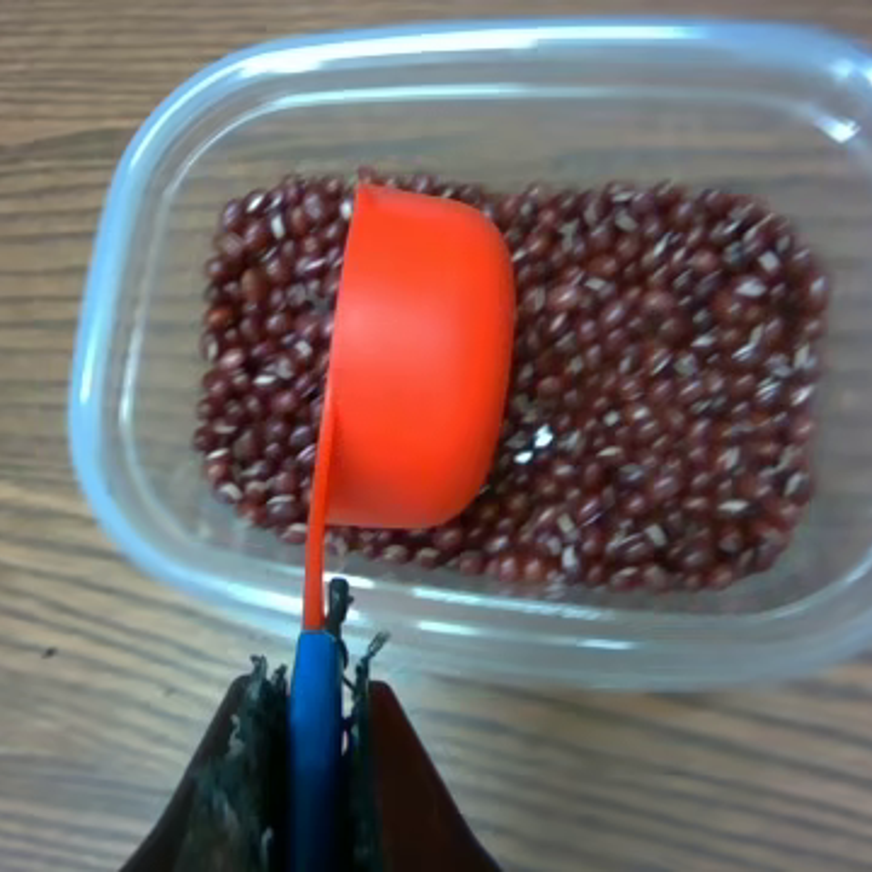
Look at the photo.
L/R of the orange scoop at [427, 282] w.r.t. gripper ... right
gripper advance to level with the orange scoop ... 2.0 inches
